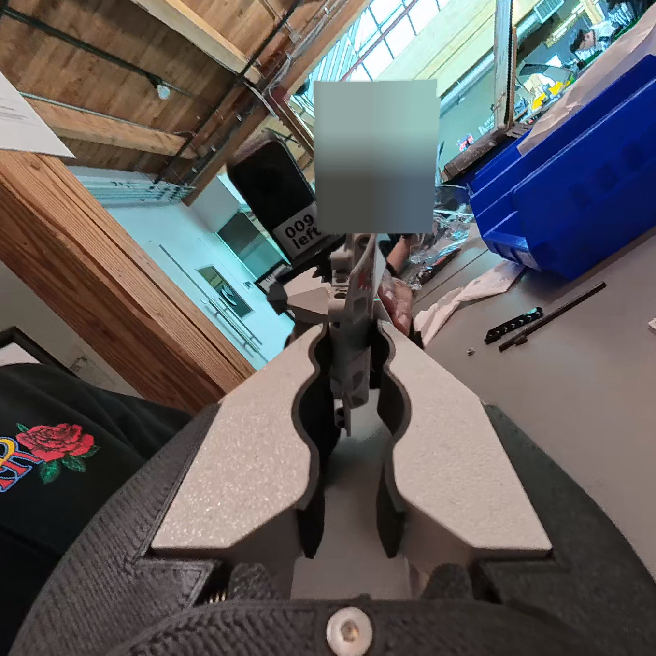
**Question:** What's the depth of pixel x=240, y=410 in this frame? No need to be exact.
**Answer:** about 9cm

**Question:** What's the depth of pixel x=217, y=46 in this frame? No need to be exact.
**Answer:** about 398cm

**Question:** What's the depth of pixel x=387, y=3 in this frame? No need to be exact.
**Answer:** about 529cm

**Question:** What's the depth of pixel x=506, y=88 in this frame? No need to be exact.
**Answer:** about 111cm

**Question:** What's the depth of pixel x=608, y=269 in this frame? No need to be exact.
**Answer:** about 33cm

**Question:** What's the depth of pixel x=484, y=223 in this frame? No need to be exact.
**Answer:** about 53cm

